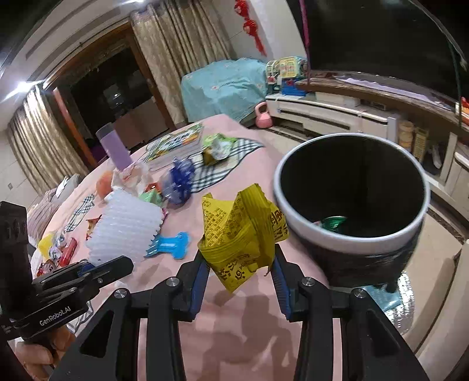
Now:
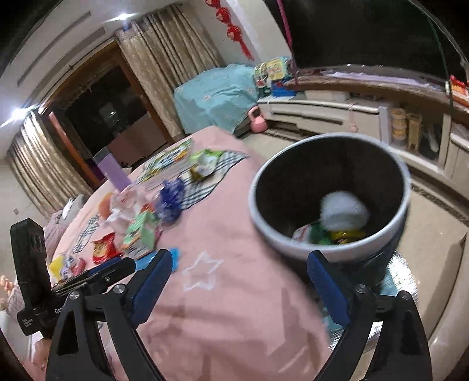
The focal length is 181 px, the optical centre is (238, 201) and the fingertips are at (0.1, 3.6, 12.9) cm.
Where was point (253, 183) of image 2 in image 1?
[277, 169]
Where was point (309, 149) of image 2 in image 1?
[331, 144]
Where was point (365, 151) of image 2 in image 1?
[384, 153]
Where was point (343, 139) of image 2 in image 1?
[364, 139]
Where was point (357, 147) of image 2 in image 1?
[377, 149]
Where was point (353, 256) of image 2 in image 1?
[373, 250]
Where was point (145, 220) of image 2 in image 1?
[151, 200]
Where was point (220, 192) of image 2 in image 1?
[236, 177]
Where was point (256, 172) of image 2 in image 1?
[278, 159]
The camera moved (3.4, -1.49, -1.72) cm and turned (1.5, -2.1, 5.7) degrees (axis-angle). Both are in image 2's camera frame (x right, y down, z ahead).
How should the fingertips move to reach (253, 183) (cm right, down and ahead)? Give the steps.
Match in image 1: (277, 169)
Lens distortion: small
Without the rotation = (277, 169) rotated by (-1.5, 2.1, -5.7) degrees = (281, 170)
Parallax in x = 281 - 253 = 28 px
Pixels from centre = 281 - 238 = 43 px
Depth = (focal length · move right - pixels from centre · move ahead) / parallax = (181 · 3.4 - 43 · (-1.72)) / 28 = (615.4 - (-73.96)) / 28 = 689.36 / 28 = 24.6 cm
Right of the camera = (x - centre x) · depth / focal length = (253 - 238) · 24.6 / 181 = 2.0 cm
Down from the camera = (y - centre y) · depth / focal length = (183 - 201) · 24.6 / 181 = -2.4 cm
From the fingertips = (right, down, depth) - fingertips = (2.0, -2.4, 24.6) - (0.1, 3.6, 12.9) = (1.9, -6.0, 11.7) cm
Between the fingers? no
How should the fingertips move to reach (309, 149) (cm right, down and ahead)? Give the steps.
Match in image 1: (331, 144)
Lens distortion: too large to triangulate
Depth ≈ 26.5 cm
Right of the camera ≈ 11.4 cm
Down from the camera ≈ -8.3 cm
From the fingertips = (right, down, depth) - fingertips = (11.4, -8.3, 26.5) - (0.1, 3.6, 12.9) = (11.3, -11.9, 13.6) cm
Between the fingers? no
